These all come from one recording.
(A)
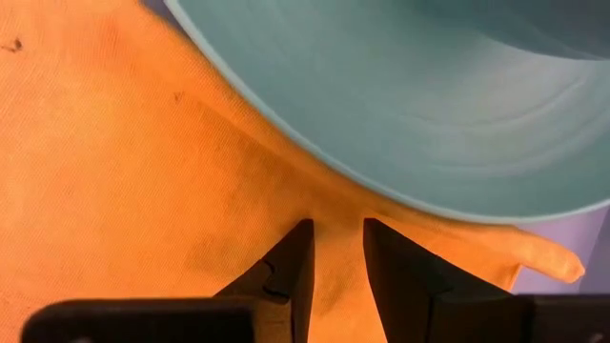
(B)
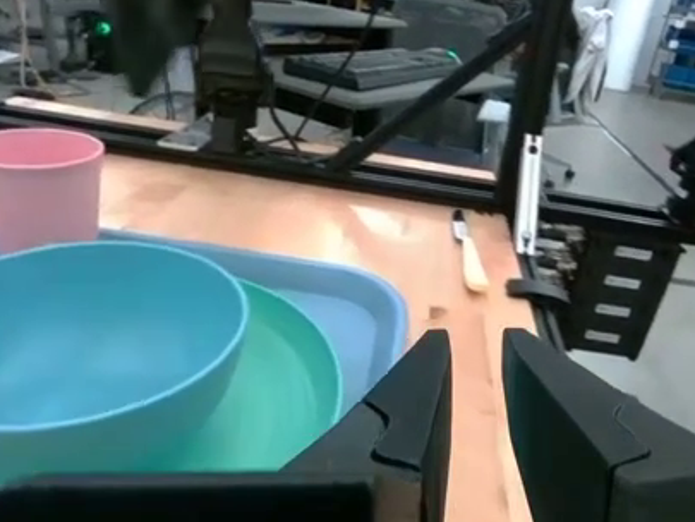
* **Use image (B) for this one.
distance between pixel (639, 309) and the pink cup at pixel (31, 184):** 67.9cm
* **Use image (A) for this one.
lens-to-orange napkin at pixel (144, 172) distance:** 9.0cm
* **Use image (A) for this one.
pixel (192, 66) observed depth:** 9.0cm
